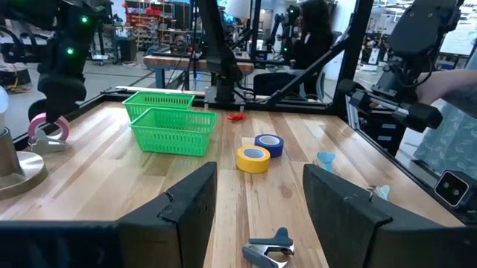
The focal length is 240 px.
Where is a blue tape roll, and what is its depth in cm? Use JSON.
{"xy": [269, 141], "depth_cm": 51.1}
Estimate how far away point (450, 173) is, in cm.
38.0
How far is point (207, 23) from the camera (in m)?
0.629
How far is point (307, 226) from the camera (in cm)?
32.7
